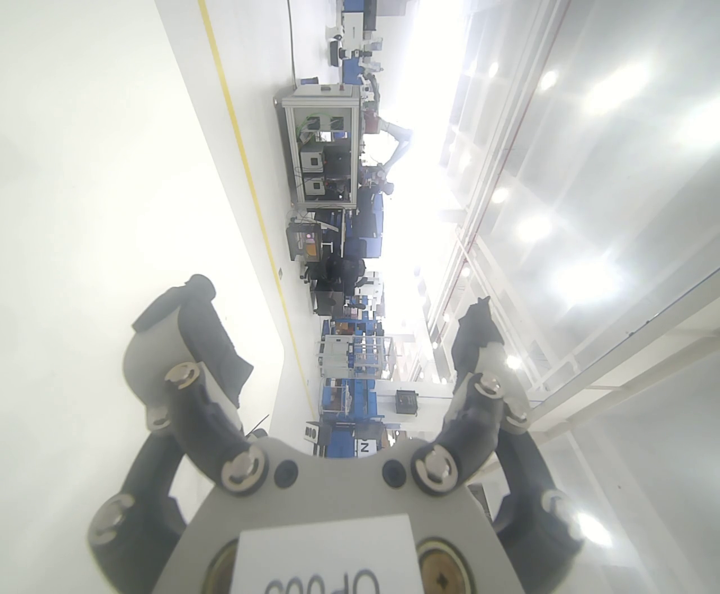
From the camera, how far is the point at <192, 138>? (in cm) Round it. Spell it out.
Forty-one centimetres
From the camera, how far is the point at <102, 83>? (in cm) Round it. Spell it out.
Twenty-six centimetres
From the camera, how far is the point at <158, 415>? (in cm) Round it. Spell it out.
Nine centimetres
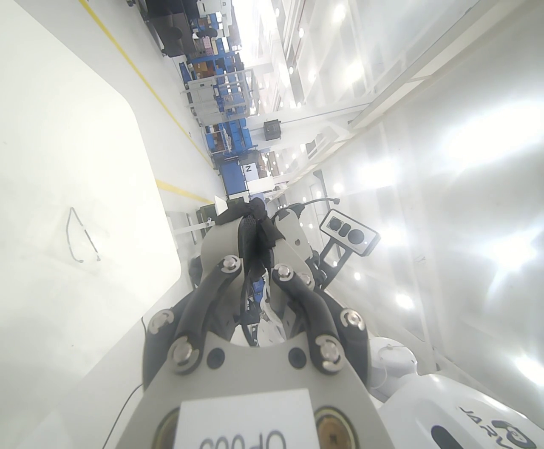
From the camera, how far is the point at <403, 427>? (in cm) Round it. Spell it out.
Thirty-one centimetres
From the camera, how far is the point at <39, 337>? (in cm) Round it. Spell it out.
Twenty-four centimetres
From the camera, how far is the point at <64, 202>? (in cm) Round it. Spell it out.
Thirty-one centimetres
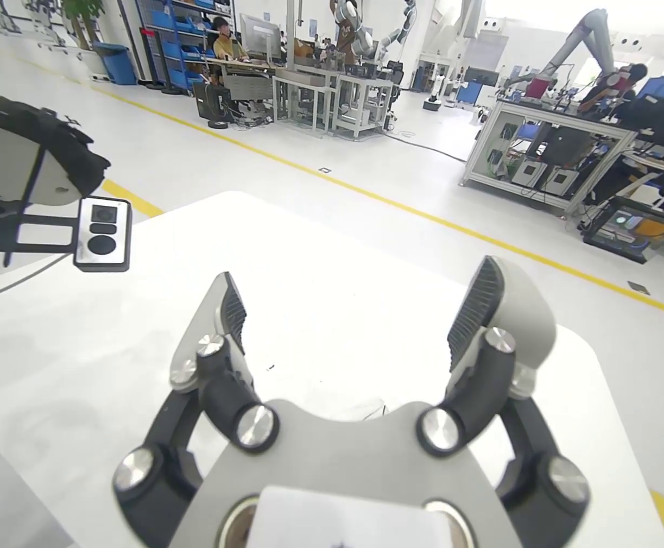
From the camera, how far is the point at <173, 19>? (in cm) Round it. Spell it out.
Three hundred fifty-two centimetres
From the camera, how far is the point at <190, 149>? (in cm) Round it. Spell it out.
Two hundred seventy centimetres
From the camera, how far is the point at <370, 358>? (in cm) Round it. Spell it out.
Forty-one centimetres
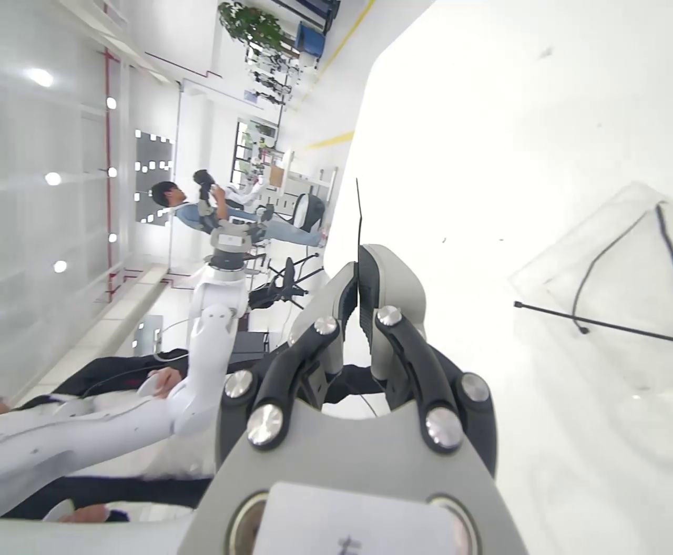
From the camera, how far is the point at <486, 148>? (in cm) Round it. Spell it out.
Twenty-seven centimetres
From the camera, how far is the point at <257, 90>? (in cm) Round it. Spell it out.
Five hundred seventy-one centimetres
From the camera, how far is the point at <322, 82>? (in cm) Round it. Spell it out.
Four hundred forty-one centimetres
